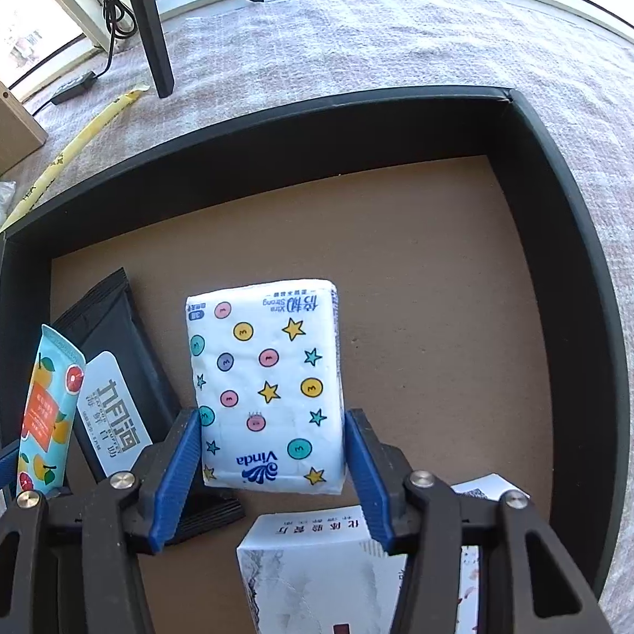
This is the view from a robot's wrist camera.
> Give your best guess for how wide the white tissue pack at pixel [262, 344] is.
a: 4.8 cm
b: 3.2 cm
a: 4.8 cm
> Where along the depth axis is the white tissue pack at pixel [262, 344], counting from the camera?
a: 35.7 cm
b: 19.4 cm
c: 10.6 cm
d: 65.4 cm
c: 10.6 cm
